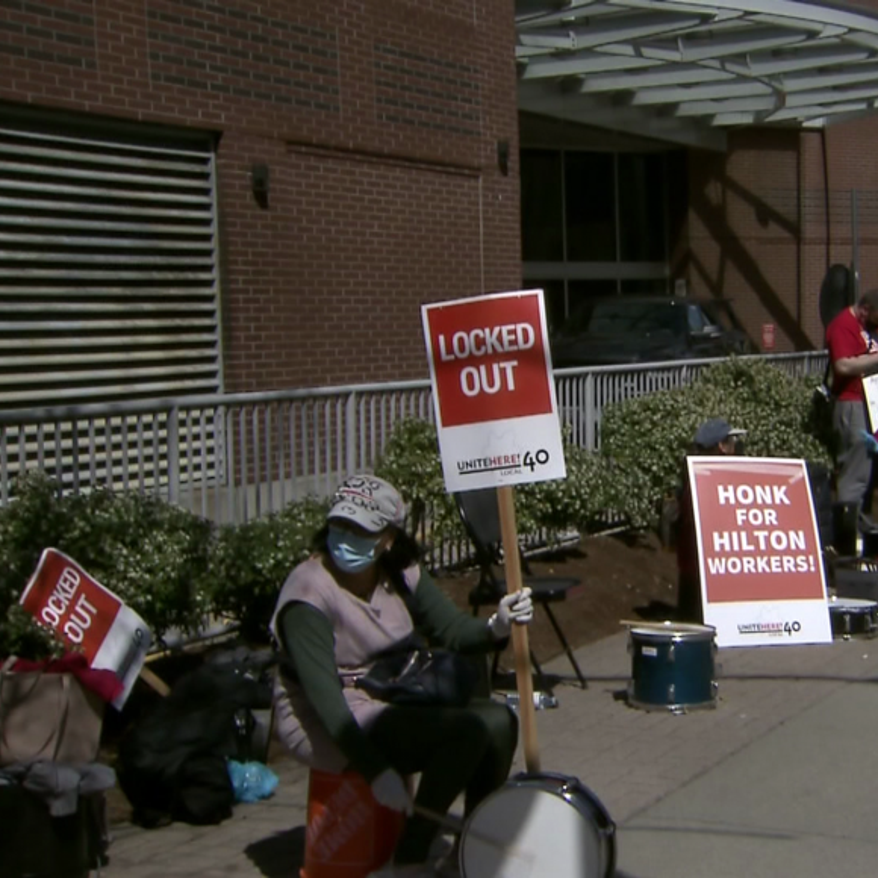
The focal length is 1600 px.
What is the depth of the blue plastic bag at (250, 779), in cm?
627.3
